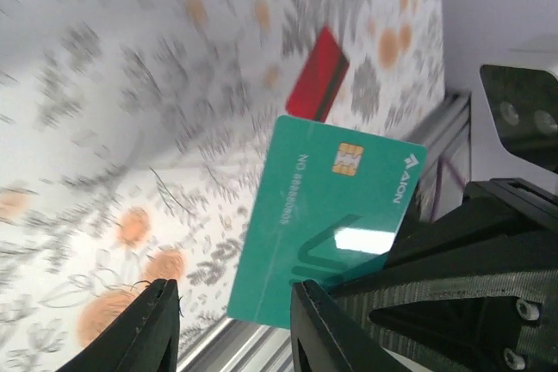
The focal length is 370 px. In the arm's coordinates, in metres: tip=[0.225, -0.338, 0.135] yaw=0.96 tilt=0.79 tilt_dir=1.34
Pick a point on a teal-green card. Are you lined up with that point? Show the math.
Teal-green card: pixel (341, 173)
Where the gripper would land, going straight down: (65, 204)
Gap right in the picture ≈ 0.054 m
Gap up in the picture ≈ 0.024 m
Picture right, in the arm's axes = (cos(yaw), sin(yaw)) = (cos(0.96), sin(0.96)) = (0.574, 0.819)
Picture up, in the arm's axes = (-sin(yaw), cos(yaw)) = (-0.819, 0.574)
Move = gap right × picture right + gap up × picture up = 0.054 × (0.574, 0.819) + 0.024 × (-0.819, 0.574) = (0.011, 0.058) m
Goal = tip + move = (0.225, -0.338) + (0.011, 0.058) = (0.236, -0.280) m
Length of the move = √(0.011² + 0.058²) = 0.059 m
Lined up (within 0.02 m)? 0.059 ≥ 0.02, so no
